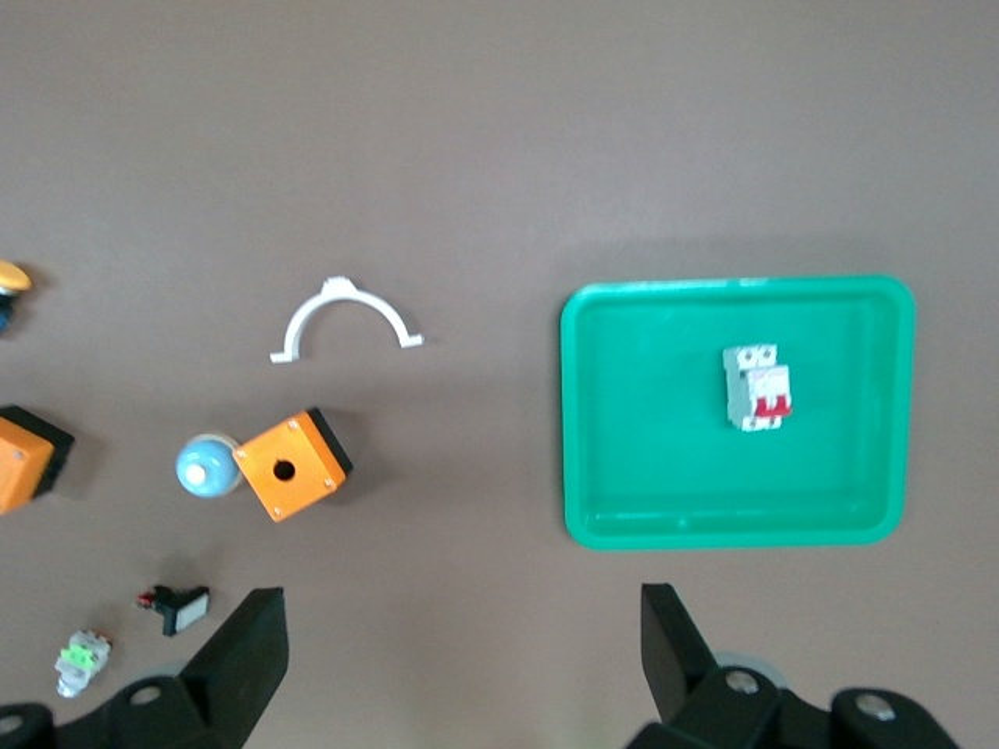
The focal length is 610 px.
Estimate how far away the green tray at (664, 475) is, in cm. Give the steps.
Real size: about 32.6 cm
Opposite edges: (564, 417), (907, 409)
Size in pixels = sqrt((907 - 564)^2 + (417 - 409)^2) = 343 px
Distance from the camera = focal length * real size / size in pixels = 610 * 32.6 / 343 = 58.0 cm
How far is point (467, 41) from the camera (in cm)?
55.7
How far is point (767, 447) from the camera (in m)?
0.605
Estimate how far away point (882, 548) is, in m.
0.615
